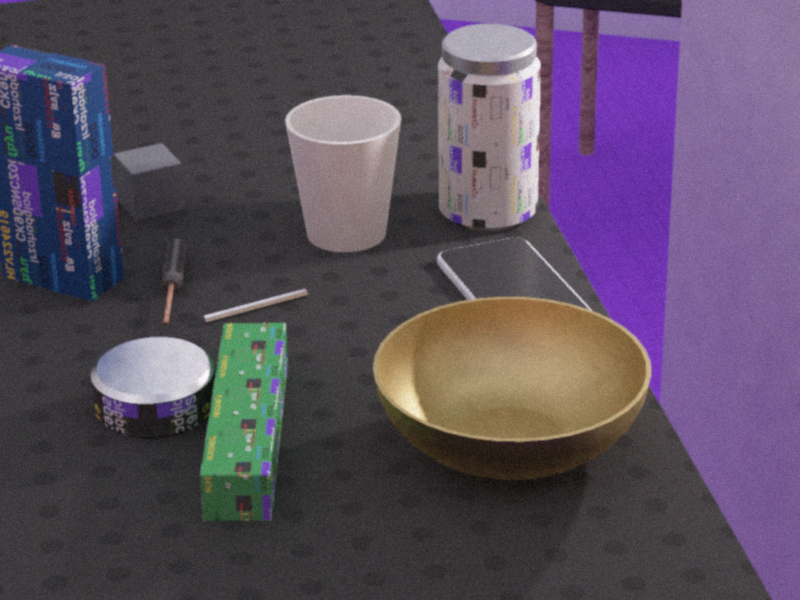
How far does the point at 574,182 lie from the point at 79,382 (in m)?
2.250

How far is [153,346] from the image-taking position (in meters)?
1.491

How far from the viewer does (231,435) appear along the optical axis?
1.389 m

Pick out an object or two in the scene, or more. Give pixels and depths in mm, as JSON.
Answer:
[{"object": "cup", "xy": [344, 170], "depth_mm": 1636}, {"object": "screwdriver", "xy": [173, 271], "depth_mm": 1626}]

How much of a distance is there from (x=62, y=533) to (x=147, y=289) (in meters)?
0.318

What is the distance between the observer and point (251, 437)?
4.550 ft

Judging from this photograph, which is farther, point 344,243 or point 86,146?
point 344,243

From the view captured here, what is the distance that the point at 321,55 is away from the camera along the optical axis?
2.027 meters

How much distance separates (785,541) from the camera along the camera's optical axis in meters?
2.176

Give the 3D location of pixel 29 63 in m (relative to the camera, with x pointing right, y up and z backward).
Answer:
(-0.272, 0.173, -1.564)

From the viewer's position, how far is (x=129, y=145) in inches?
73.20

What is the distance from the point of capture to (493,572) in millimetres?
1317

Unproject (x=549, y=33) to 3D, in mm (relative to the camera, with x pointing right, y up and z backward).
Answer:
(230, 410, -3277)

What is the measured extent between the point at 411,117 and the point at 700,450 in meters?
0.709

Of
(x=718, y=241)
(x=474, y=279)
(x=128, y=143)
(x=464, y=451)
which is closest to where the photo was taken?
(x=464, y=451)

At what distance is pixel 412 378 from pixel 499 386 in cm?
6.6

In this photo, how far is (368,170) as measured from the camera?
164.2cm

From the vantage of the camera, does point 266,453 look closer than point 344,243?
Yes
